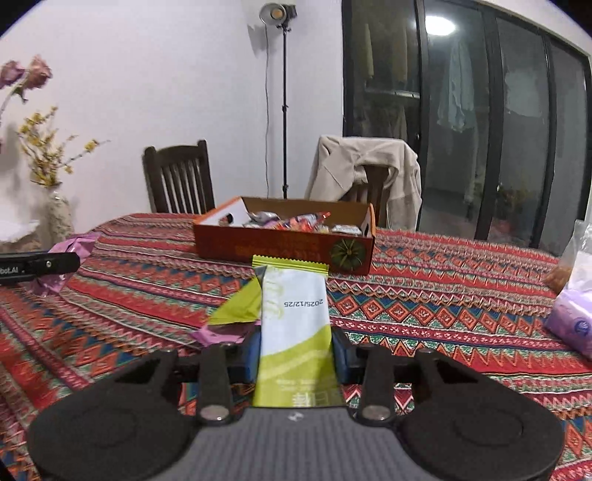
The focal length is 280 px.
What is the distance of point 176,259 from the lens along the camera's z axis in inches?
20.07

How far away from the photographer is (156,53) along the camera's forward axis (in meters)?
0.728

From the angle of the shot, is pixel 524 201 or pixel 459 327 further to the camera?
pixel 524 201

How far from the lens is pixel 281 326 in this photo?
12.6 cm

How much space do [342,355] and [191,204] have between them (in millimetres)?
1203

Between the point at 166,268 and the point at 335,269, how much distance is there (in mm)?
308

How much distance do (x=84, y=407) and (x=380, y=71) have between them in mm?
2208

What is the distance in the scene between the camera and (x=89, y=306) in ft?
1.154

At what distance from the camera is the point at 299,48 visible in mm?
1462

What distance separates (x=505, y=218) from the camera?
1.724m

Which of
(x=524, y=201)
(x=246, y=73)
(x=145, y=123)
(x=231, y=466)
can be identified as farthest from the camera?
(x=524, y=201)

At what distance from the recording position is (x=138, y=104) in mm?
747

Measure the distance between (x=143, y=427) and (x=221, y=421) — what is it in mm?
18

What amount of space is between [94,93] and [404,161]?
127.2cm

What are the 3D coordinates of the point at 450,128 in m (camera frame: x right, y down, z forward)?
(1.118, -1.018, 1.601)

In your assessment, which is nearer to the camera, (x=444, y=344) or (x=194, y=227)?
(x=444, y=344)

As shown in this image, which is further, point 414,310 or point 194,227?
point 194,227

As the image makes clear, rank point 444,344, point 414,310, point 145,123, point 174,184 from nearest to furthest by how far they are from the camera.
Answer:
point 444,344
point 414,310
point 145,123
point 174,184

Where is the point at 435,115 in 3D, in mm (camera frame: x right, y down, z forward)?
(1001, -1101, 1595)

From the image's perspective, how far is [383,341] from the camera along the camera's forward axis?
1.010ft

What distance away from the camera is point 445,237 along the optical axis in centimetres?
62.2

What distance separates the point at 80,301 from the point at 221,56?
1.431 metres

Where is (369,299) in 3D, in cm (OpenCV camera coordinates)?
(10.5, 4.6, 39.1)
